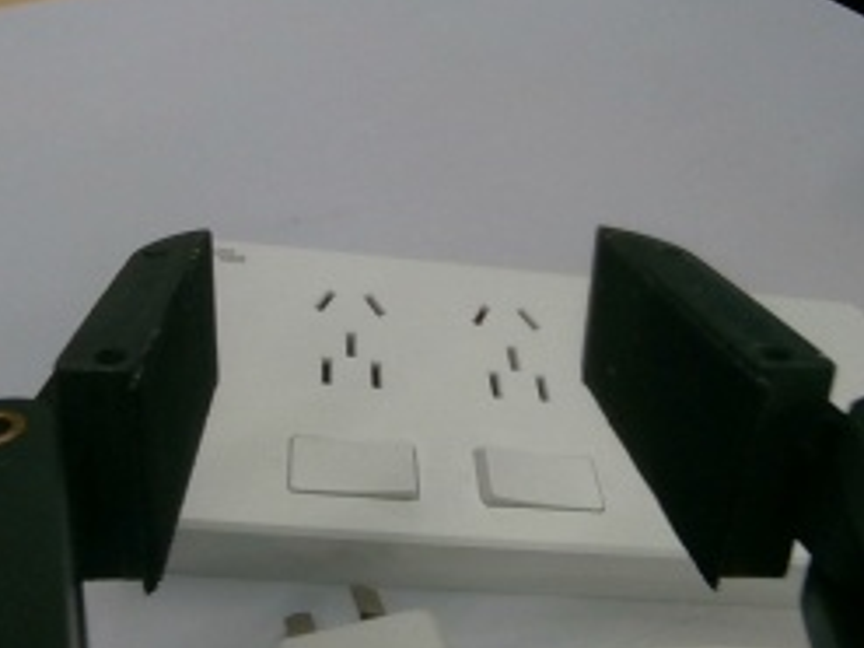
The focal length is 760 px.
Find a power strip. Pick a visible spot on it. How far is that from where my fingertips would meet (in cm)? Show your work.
Where the fingertips would meet: pixel (387, 292), depth ≈ 11.4 cm
Power strip: pixel (418, 464), depth ≈ 17.6 cm
Forward = object depth - fingertip depth = 17.6 - 11.4 = 6.2 cm
Right of the fingertips ≈ 1.3 cm
Down from the fingertips ≈ 4.4 cm
Total distance = sqrt(forward^2 + right^2 + down^2) = sqrt(6.2^2 + 1.3^2 + 4.4^2) = 7.7 cm
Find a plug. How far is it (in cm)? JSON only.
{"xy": [411, 632], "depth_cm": 14.1}
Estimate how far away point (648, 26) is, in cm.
41.4
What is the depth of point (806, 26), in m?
0.443
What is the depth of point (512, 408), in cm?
19.1
